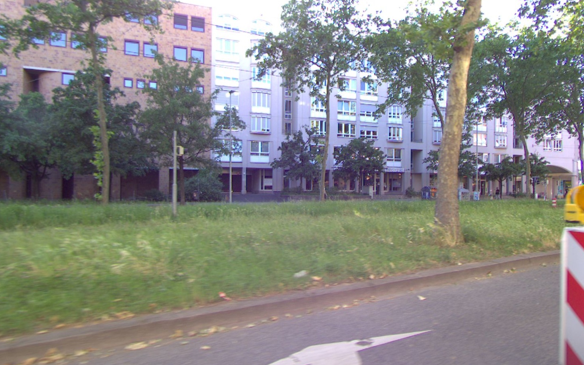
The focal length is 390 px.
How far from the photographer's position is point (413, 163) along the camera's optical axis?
5479 cm

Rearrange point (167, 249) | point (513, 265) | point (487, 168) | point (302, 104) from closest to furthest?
1. point (167, 249)
2. point (513, 265)
3. point (302, 104)
4. point (487, 168)

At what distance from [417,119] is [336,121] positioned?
12956mm

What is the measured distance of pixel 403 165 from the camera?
172ft

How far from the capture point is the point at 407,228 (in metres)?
10.9

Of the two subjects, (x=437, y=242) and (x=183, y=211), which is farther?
(x=183, y=211)

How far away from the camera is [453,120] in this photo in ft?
28.9

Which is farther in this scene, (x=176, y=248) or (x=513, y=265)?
(x=513, y=265)

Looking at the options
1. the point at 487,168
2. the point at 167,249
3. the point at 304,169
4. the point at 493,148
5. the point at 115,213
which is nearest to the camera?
the point at 167,249

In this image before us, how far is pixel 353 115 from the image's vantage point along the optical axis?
49.8m

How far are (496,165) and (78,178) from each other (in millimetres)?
50359

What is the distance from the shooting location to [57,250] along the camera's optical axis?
19.0ft

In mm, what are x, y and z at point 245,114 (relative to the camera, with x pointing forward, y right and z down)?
(44756, -5298, -7354)

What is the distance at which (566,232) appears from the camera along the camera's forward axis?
2.85 meters

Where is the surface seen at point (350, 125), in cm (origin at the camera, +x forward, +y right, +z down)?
(4996, 746, -693)

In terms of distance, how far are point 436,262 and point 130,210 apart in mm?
11430

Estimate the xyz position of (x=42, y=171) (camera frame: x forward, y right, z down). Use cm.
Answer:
(3426, -2158, -93)

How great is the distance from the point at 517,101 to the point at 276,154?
24.8m

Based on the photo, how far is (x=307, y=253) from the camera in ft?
21.9

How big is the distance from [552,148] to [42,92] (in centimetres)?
7054

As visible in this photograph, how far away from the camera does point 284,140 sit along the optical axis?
1605 inches

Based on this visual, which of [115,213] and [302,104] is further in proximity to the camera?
[302,104]

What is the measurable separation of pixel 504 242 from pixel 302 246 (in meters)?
4.79
